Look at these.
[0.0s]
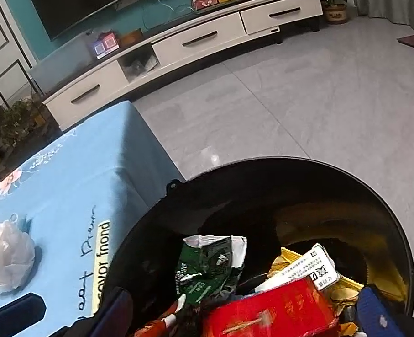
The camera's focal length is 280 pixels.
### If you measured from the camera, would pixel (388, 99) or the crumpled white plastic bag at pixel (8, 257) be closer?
crumpled white plastic bag at pixel (8, 257)

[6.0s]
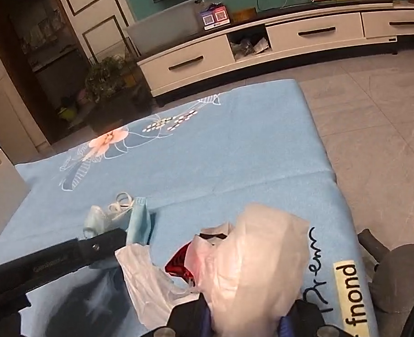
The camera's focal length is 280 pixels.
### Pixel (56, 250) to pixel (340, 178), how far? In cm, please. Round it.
82

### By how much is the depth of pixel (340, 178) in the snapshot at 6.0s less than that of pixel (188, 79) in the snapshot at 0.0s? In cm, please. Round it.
102

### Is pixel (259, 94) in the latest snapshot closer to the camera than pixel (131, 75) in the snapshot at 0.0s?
yes

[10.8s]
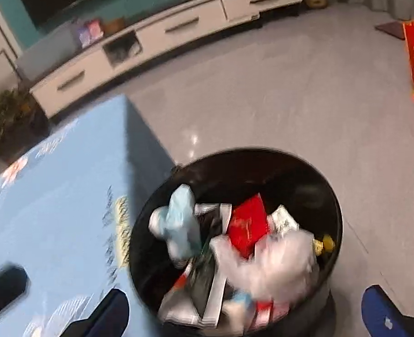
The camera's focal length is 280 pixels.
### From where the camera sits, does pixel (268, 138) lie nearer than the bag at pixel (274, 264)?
no

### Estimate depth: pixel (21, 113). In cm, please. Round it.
183

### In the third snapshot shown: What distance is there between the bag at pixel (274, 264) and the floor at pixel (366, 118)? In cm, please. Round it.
90

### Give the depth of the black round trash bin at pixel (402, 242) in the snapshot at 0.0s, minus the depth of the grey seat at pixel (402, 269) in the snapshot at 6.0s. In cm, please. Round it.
-15

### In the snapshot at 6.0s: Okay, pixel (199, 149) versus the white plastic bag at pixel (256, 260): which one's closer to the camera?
white plastic bag at pixel (256, 260)

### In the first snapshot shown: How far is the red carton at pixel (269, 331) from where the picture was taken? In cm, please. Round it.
16

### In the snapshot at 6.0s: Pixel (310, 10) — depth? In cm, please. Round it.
141

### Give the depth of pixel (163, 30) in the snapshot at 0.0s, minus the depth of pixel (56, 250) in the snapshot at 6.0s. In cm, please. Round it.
151

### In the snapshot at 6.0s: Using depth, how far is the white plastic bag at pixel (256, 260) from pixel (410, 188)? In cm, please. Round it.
80

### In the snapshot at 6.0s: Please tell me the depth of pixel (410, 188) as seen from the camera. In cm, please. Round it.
66

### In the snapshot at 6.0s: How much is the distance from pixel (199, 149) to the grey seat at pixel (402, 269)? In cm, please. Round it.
31

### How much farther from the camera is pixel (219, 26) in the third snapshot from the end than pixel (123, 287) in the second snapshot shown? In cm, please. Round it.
147

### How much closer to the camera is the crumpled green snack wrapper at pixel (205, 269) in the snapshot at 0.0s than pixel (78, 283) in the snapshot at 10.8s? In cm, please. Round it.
4

